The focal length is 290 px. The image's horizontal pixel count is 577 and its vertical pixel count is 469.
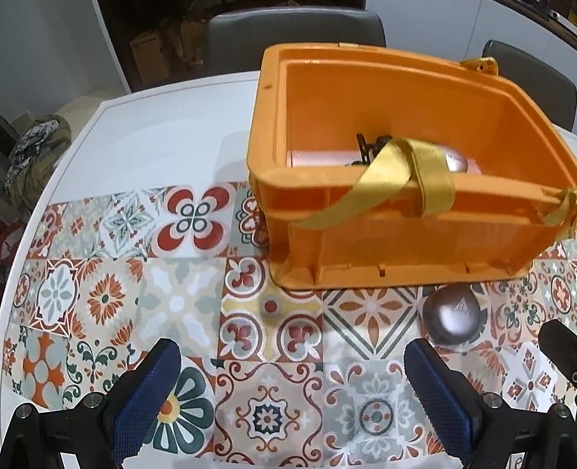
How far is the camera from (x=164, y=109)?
0.443 metres

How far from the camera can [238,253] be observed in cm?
28.0

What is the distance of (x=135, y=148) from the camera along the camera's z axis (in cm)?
38.8

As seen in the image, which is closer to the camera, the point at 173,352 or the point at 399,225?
the point at 173,352

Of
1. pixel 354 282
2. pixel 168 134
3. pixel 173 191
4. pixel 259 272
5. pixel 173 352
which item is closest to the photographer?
pixel 173 352

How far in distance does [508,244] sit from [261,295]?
0.782ft

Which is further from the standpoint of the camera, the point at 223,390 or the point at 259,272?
the point at 259,272

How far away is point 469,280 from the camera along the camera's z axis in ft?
0.779

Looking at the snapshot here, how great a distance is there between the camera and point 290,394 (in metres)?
0.208

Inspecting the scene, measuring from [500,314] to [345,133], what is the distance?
265 mm

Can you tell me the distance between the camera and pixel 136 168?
1.186ft

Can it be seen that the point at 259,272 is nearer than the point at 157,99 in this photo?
Yes

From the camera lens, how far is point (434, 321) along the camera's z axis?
0.216 metres

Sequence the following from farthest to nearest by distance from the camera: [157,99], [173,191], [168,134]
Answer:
[157,99] → [168,134] → [173,191]

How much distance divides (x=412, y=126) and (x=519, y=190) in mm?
192

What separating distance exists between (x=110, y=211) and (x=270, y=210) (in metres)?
0.278

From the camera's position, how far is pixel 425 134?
0.303 m

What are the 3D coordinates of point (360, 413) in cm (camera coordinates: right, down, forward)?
(6.0, 14.6, 19.6)

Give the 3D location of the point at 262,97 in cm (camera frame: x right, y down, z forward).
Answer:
(-1.7, -9.2, 17.6)

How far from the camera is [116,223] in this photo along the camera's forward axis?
1.022 ft

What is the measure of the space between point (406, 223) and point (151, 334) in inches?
9.46

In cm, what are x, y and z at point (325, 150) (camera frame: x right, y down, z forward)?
(4.4, -10.2, 33.4)

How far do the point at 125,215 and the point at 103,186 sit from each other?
8.7 cm
